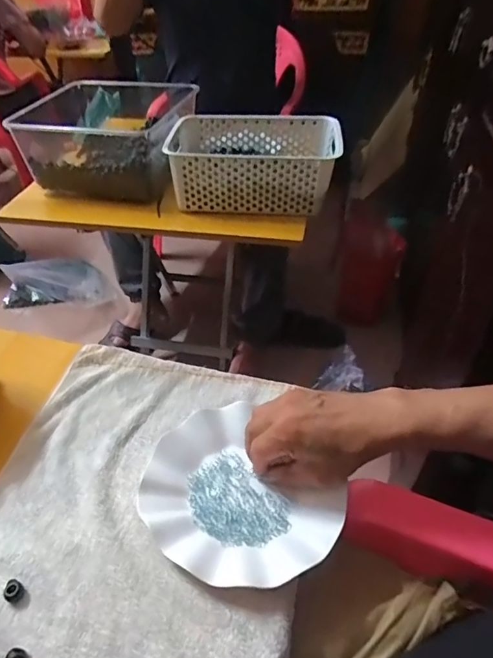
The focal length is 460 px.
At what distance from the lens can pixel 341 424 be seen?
0.378 m

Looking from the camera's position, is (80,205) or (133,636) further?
(80,205)

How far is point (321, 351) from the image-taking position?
49.83 inches

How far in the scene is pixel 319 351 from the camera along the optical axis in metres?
1.263

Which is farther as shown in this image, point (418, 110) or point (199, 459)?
point (418, 110)

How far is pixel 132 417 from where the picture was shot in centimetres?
49.2

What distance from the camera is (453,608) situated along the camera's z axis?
0.408 metres

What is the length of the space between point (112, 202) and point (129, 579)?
2.480ft

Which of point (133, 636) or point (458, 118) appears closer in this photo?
point (133, 636)

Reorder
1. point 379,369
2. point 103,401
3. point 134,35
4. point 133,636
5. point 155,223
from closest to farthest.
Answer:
point 133,636 → point 103,401 → point 155,223 → point 379,369 → point 134,35

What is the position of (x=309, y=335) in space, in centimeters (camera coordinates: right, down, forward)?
(16.6, 2.4, 124.5)

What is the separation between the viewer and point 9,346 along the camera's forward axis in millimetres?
575

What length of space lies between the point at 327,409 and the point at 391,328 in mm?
887

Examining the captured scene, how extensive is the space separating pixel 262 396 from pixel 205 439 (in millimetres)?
95

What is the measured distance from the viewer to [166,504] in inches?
15.87

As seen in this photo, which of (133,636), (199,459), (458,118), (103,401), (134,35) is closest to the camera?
(133,636)

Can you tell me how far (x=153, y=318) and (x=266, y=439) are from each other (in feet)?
3.354

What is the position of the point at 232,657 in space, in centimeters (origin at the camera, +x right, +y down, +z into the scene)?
(-1.1, 24.7, 32.3)

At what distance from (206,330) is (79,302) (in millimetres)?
431

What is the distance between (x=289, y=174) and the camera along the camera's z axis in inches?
31.73

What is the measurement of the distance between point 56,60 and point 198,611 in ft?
8.146

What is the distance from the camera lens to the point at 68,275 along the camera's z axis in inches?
55.07

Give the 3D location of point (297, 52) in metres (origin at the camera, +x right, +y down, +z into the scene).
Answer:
(0.155, -0.859, 1.532)
